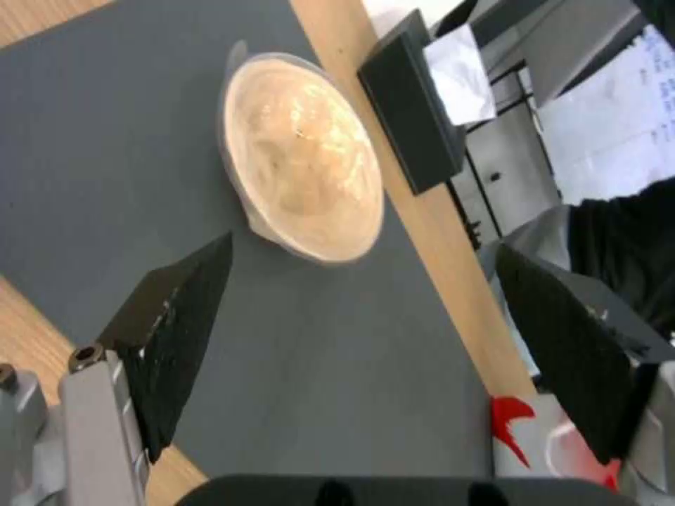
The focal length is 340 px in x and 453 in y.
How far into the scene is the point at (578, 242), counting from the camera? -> Roughly 1.096 meters
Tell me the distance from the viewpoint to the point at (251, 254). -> Roughly 0.329 meters
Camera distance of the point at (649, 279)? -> Roughly 0.966 meters
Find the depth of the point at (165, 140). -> Roughly 0.285 meters
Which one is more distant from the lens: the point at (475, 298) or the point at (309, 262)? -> The point at (475, 298)
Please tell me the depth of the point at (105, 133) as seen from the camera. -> Roughly 0.251 meters
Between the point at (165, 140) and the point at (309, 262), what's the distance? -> Roughly 0.170 meters
